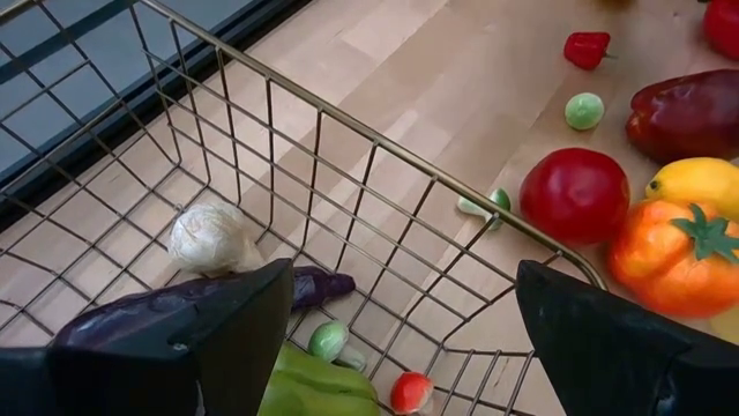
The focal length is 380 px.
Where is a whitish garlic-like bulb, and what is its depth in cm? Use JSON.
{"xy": [211, 244], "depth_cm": 21.7}
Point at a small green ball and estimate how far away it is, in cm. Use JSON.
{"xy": [583, 110], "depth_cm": 31.6}
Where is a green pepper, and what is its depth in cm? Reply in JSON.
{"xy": [314, 387], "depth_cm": 18.6}
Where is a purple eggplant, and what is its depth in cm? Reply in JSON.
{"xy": [321, 287], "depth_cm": 22.8}
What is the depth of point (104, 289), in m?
0.240
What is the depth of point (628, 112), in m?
0.346
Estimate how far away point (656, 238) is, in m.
0.232
